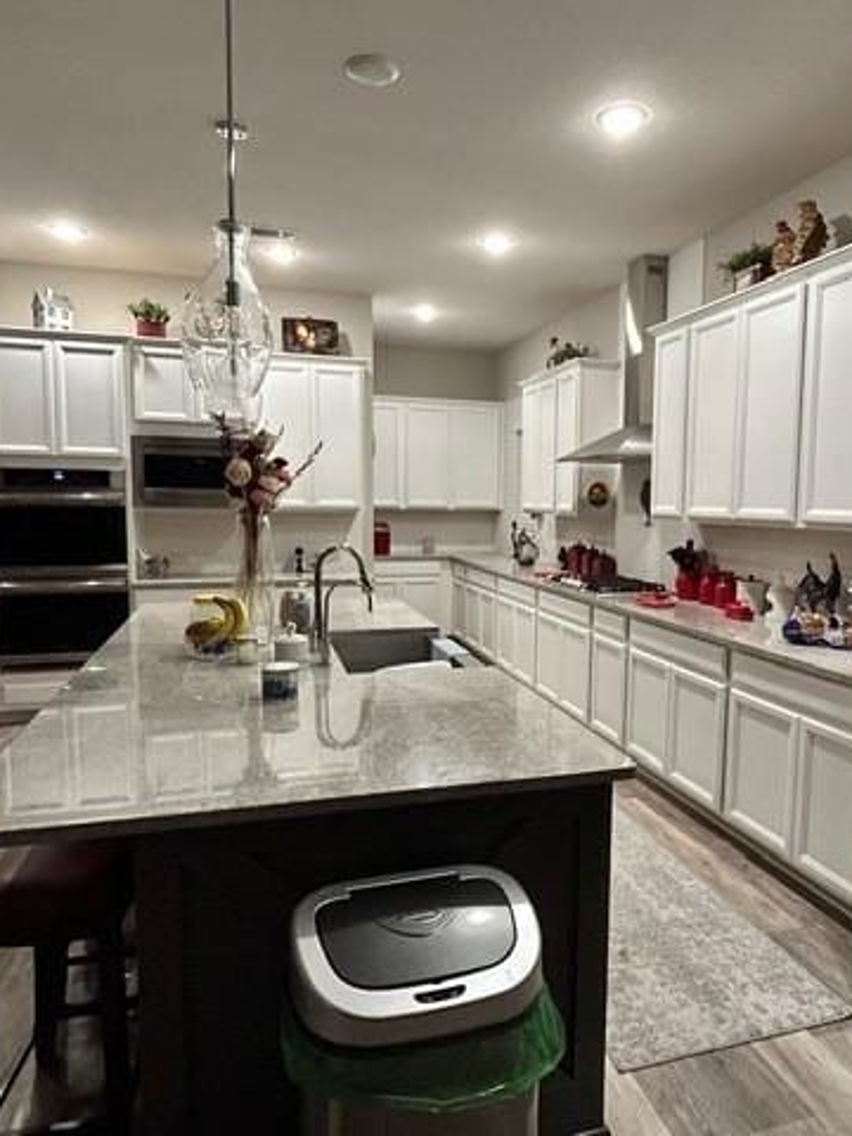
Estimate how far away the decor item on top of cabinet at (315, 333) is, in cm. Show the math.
Opposite edges: (280, 336), (342, 336)
Physical span ≈ 42.6 cm
Span in the image = 342 − 280 = 62 px
Focal length ≈ 790 px
Depth = focal length × physical span / span in the image = 790 × 42.6 / 62 = 542.8 cm
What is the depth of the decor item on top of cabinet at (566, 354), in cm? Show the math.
Opposite edges: (545, 363), (591, 348)
Physical span ≈ 35.8 cm
Span in the image = √((591 − 545)² + (363 − 348)²) = 48 px
Depth = focal length × physical span / span in the image = 790 × 35.8 / 48 = 589.2 cm
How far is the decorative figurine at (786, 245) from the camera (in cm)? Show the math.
Opposite edges: (785, 219), (783, 270)
Physical span ≈ 22.1 cm
Span in the image = √((785 − 783)² + (270 − 219)²) = 51 px
Depth = focal length × physical span / span in the image = 790 × 22.1 / 51 = 342.3 cm
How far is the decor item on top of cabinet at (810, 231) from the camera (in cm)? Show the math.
Opposite edges: (809, 199), (806, 261)
Physical span ≈ 26.2 cm
Span in the image = √((809 − 806)² + (261 − 199)²) = 62 px
Depth = focal length × physical span / span in the image = 790 × 26.2 / 62 = 333.8 cm
